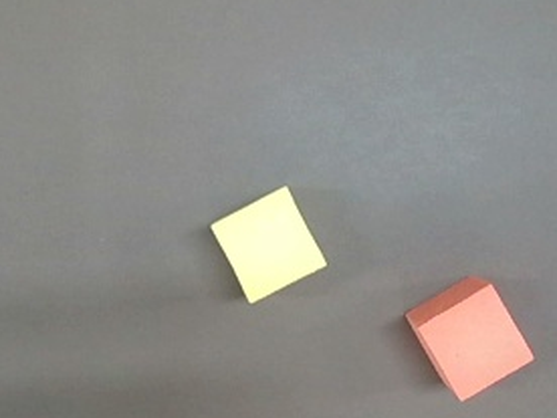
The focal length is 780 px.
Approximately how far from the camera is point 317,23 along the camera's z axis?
0.603m

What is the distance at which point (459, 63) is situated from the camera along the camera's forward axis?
606mm

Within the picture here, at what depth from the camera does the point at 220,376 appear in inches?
23.79

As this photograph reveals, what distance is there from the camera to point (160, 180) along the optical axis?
0.601m

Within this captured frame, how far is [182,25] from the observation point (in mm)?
601

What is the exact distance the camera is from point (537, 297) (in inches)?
24.02

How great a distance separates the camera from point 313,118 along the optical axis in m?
0.604

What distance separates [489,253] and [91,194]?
310 mm

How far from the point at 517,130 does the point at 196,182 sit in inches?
9.82

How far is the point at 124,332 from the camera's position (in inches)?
23.69

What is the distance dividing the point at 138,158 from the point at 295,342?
0.613ft

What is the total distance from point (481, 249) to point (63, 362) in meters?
0.336

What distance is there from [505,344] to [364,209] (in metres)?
0.144

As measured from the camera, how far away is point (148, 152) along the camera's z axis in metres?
0.600

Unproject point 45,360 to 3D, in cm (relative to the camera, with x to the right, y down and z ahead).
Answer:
(-18.2, 11.9, 60.0)

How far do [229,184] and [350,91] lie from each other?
0.117 m

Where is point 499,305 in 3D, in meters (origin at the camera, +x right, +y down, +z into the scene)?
(0.154, 0.068, 0.550)

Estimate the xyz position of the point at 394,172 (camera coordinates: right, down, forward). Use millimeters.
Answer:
(89, -27, 606)
